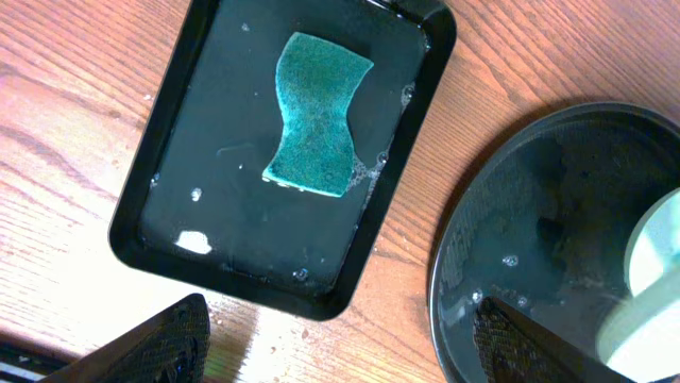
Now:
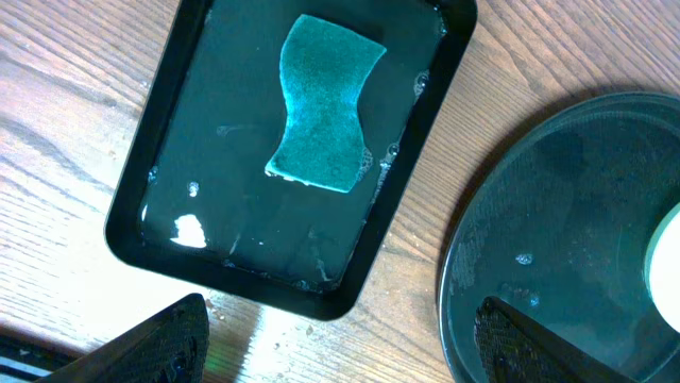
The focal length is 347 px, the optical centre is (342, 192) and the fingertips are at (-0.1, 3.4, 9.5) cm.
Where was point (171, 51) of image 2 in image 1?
[175, 66]
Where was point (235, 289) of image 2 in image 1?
[234, 292]
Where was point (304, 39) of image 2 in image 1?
[297, 55]
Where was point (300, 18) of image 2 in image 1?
[293, 36]
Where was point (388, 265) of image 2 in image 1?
[380, 268]
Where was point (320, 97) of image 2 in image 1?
[313, 108]
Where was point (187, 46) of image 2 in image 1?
[189, 61]
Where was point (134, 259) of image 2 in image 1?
[136, 262]
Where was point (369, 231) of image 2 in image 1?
[361, 235]
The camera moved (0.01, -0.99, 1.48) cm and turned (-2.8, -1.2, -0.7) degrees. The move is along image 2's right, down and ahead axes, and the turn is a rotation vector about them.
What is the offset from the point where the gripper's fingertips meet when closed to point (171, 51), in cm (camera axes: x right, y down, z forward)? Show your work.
Same point in image 1: (175, 66)
Lens distortion: small
With the camera's turn undone = (175, 66) rotated by (2.8, 1.2, 0.7) degrees = (182, 46)
Shift in x = 182 − 171 = 11 px
Pixels from centre = 182 − 342 = -160 px
Depth = (focal length × move right − pixels from centre × move ahead) ÷ shift = (347 × 0.01 − (-160) × 1.48) ÷ 11 = (3.47 − (-236.8)) ÷ 11 = 240.27 ÷ 11 = 21.8 cm
Right of the camera ≈ -10.9 cm
Down from the camera ≈ -8.9 cm
Offset = (right, down, depth) − fingertips = (-10.9, -8.9, 21.8) − (-0.1, 3.4, 9.5) = (-10.8, -12.3, 12.3) cm
Between the fingers? no
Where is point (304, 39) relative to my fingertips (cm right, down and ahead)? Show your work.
Same point in image 1: (297, 55)
Lens distortion: small
With the camera's turn undone = (297, 55) rotated by (2.8, 1.2, 0.7) degrees = (305, 35)
Shift in y = 35 − 39 = -4 px, too small to triangulate
Depth ≈ 24.1 cm
Right of the camera = (x − centre x) × depth ÷ focal length = (304 − 342) × 24.1 ÷ 347 = -2.6 cm
Down from the camera = (y − centre y) × depth ÷ focal length = (39 − 192) × 24.1 ÷ 347 = -10.6 cm
Offset = (right, down, depth) − fingertips = (-2.6, -10.6, 24.1) − (-0.1, 3.4, 9.5) = (-2.5, -14.0, 14.6) cm
Between the fingers? no
